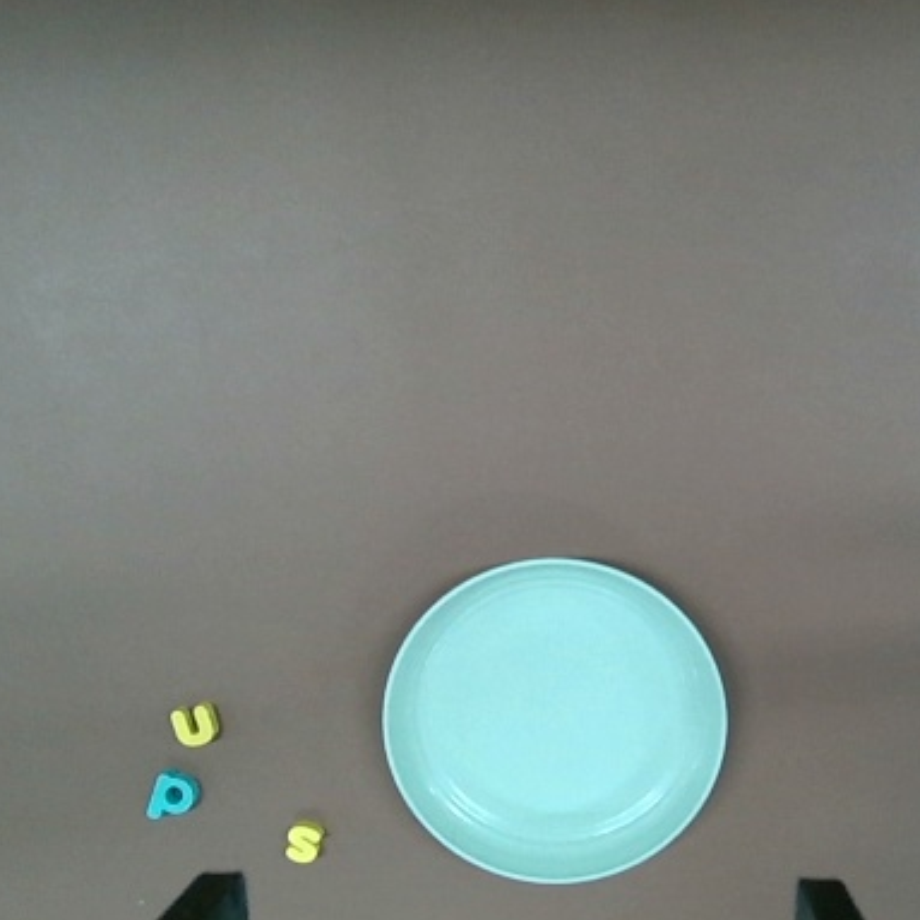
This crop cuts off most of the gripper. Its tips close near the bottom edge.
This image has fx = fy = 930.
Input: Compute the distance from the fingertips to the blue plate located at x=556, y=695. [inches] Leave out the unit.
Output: 15.3
